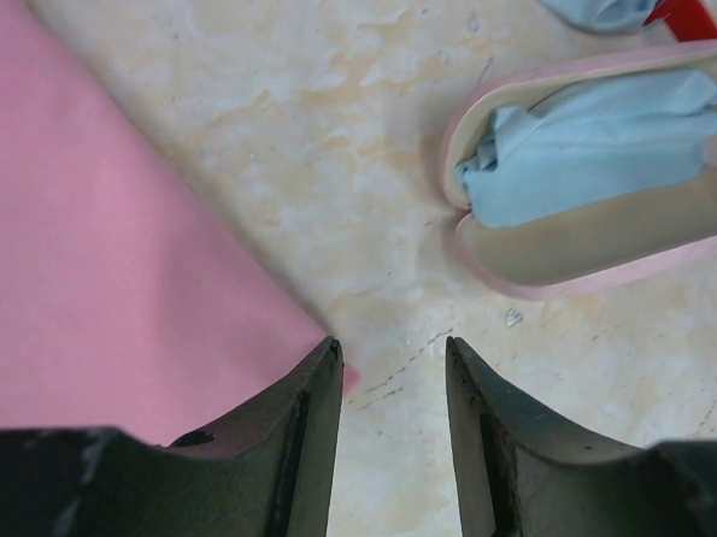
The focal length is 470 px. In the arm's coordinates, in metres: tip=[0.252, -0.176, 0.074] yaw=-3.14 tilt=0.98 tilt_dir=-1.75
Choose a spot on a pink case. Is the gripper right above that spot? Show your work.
Pink case: pixel (598, 246)
Going straight down, the gripper lands at: (360, 345)
Gap right in the picture: about 0.103 m
Gap up in the picture: about 0.045 m
Picture right, in the arm's axes = (cos(yaw), sin(yaw)) = (cos(-3.14), sin(-3.14)) = (-1.000, -0.002)
Picture up, in the arm's axes = (-sin(yaw), cos(yaw)) = (0.002, -1.000)
Move = gap right * picture right + gap up * picture up = 0.103 * (-1.000, -0.002) + 0.045 * (0.002, -1.000) = (-0.103, -0.045) m
Goal = tip + move = (0.252, -0.176) + (-0.103, -0.045) = (0.149, -0.221) m
Length of the move = sqrt((-0.103)^2 + (-0.045)^2) = 0.112 m
Lined up (within 0.02 m)? 0.112 >= 0.02, so no
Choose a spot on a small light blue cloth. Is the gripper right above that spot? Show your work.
Small light blue cloth: pixel (604, 139)
Going straight down, the gripper lands at: (360, 345)
Gap right in the picture: about 0.112 m
Gap up in the picture: about 0.098 m
Picture right, in the arm's axes = (cos(yaw), sin(yaw)) = (cos(-3.14), sin(-3.14)) = (-1.000, -0.002)
Picture up, in the arm's axes = (-sin(yaw), cos(yaw)) = (0.002, -1.000)
Move = gap right * picture right + gap up * picture up = 0.112 * (-1.000, -0.002) + 0.098 * (0.002, -1.000) = (-0.112, -0.098) m
Goal = tip + move = (0.252, -0.176) + (-0.112, -0.098) = (0.140, -0.274) m
Length of the move = sqrt((-0.112)^2 + (-0.098)^2) = 0.149 m
Lined up (within 0.02 m)? 0.149 >= 0.02, so no
